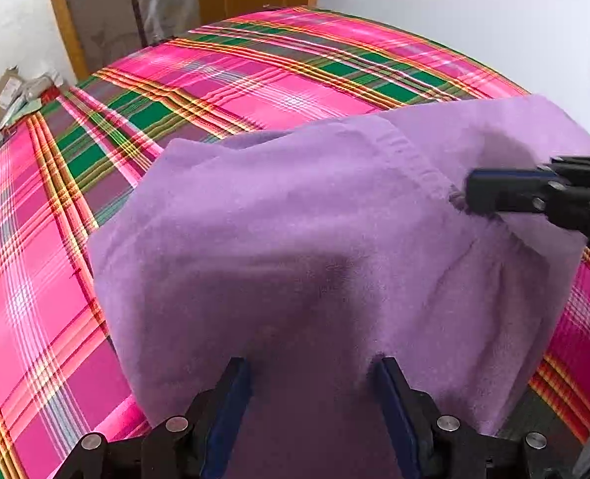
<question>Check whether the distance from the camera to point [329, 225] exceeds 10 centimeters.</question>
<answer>Yep.</answer>
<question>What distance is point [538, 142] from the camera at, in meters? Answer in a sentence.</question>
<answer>The camera sees point [538, 142] at a depth of 0.228 meters.</answer>
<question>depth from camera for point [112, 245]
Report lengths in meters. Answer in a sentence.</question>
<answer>From the lens, point [112, 245] is about 0.143 meters away.</answer>
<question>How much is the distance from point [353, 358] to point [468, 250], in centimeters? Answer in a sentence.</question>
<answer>Point [468, 250] lies at a distance from point [353, 358] of about 8.8 centimeters.</answer>
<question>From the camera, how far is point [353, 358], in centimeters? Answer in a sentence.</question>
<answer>The z-distance from the camera to point [353, 358] is 11.4 centimeters.</answer>
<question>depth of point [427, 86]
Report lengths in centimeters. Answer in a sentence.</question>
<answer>The range from the camera to point [427, 86] is 29.3 centimeters.</answer>
